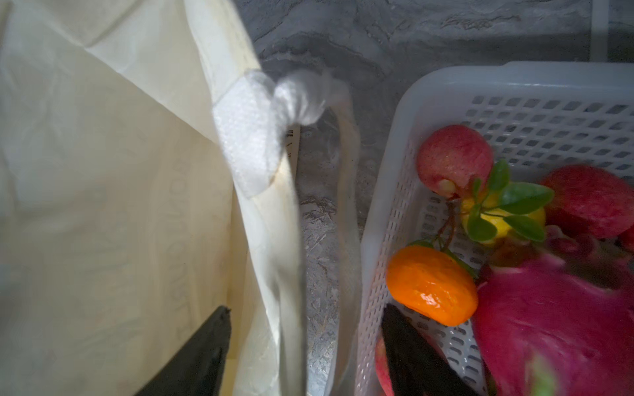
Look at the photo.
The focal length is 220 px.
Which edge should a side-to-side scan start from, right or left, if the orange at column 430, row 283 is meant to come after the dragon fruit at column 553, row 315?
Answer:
right
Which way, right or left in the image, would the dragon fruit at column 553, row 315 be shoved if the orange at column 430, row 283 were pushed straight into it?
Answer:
right
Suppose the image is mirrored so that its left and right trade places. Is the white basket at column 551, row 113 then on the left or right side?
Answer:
left
